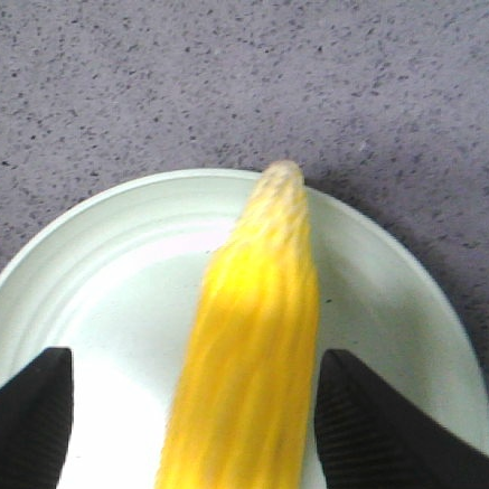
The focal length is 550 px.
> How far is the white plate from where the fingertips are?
11.8 cm
